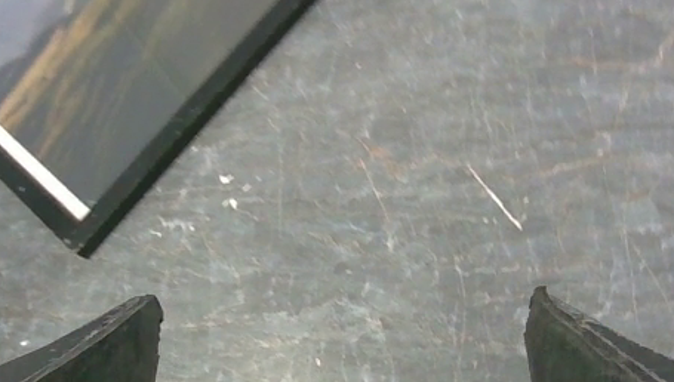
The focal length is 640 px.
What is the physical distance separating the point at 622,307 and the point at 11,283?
1.704ft

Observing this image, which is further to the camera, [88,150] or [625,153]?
[88,150]

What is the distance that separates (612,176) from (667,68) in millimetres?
104

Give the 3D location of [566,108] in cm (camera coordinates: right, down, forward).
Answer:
(18.6, -6.6, 51.9)

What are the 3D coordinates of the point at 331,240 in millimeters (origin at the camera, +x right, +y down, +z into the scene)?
(-4, 41, 523)

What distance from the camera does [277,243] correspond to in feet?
1.748

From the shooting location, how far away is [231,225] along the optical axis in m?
0.550

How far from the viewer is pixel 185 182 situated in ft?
1.895

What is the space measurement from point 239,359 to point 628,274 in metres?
0.302

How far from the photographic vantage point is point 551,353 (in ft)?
0.412

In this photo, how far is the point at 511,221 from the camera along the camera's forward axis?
1.619 feet

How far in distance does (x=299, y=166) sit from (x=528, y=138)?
19.1cm

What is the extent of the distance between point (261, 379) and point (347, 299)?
9.2 cm

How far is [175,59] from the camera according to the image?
633 millimetres

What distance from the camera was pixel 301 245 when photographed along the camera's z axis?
0.528m

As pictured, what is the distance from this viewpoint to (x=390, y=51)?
1.899 ft

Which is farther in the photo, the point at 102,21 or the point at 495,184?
the point at 102,21

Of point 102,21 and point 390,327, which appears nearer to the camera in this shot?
point 390,327

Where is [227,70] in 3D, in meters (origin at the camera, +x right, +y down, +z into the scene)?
(-0.101, -0.111, 0.607)

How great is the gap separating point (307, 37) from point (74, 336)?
51.9 cm

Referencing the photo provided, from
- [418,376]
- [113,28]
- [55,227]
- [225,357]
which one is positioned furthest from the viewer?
[113,28]

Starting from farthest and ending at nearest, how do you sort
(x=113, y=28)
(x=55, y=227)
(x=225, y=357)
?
(x=113, y=28) → (x=55, y=227) → (x=225, y=357)

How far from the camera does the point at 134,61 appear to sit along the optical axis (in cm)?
64.5
